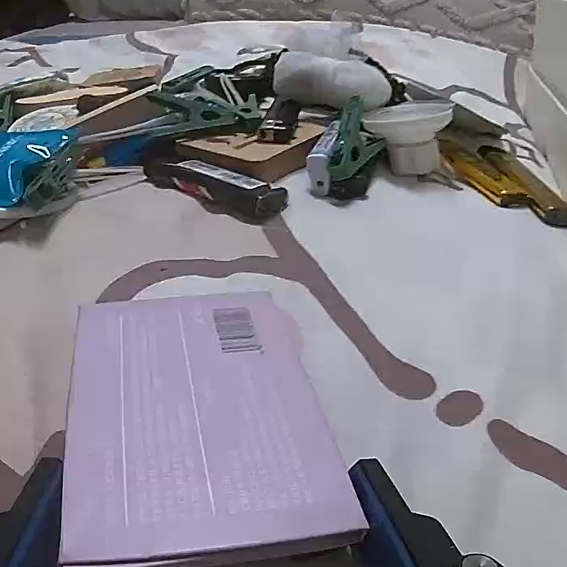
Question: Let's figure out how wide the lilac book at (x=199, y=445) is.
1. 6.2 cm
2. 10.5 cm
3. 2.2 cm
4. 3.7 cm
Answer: 1

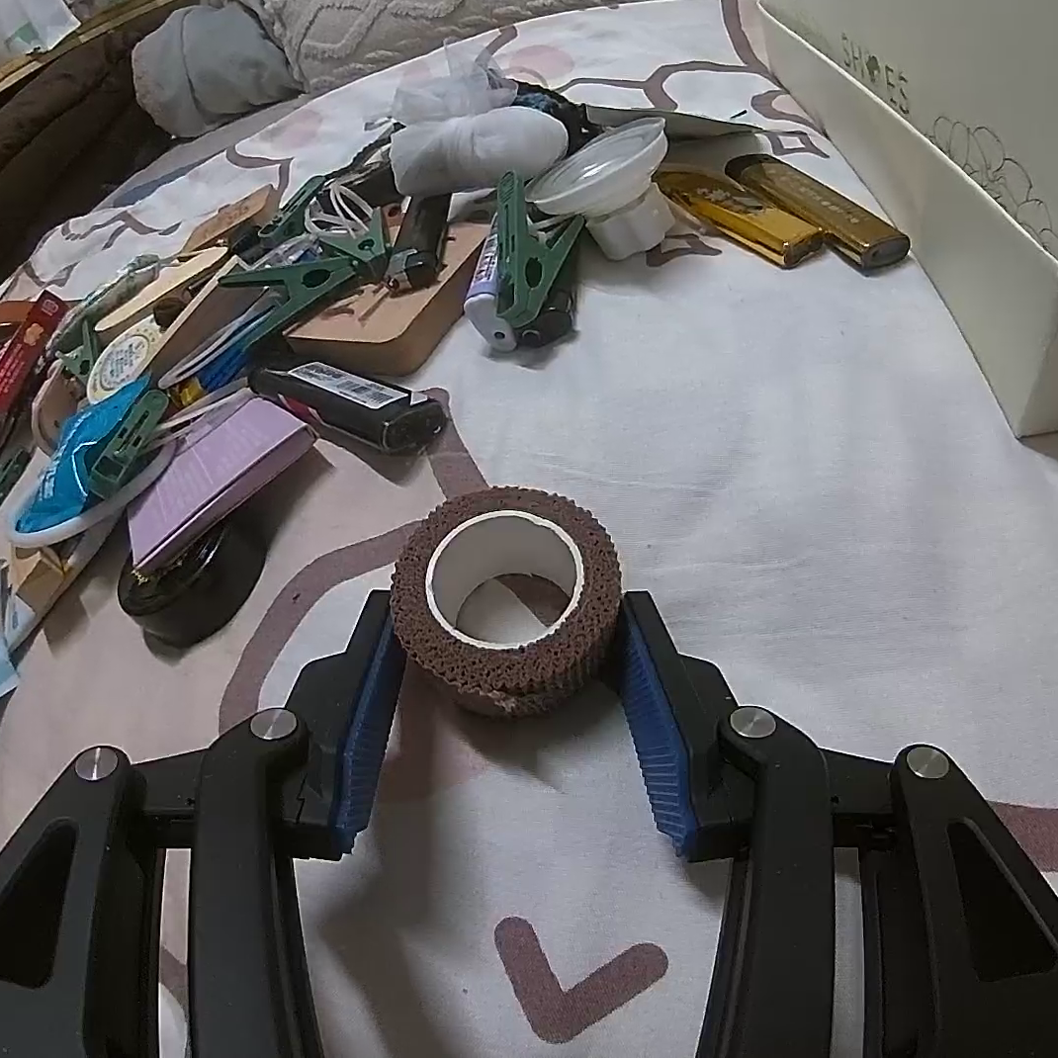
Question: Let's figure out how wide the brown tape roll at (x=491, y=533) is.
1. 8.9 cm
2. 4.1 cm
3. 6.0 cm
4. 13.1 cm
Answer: 2

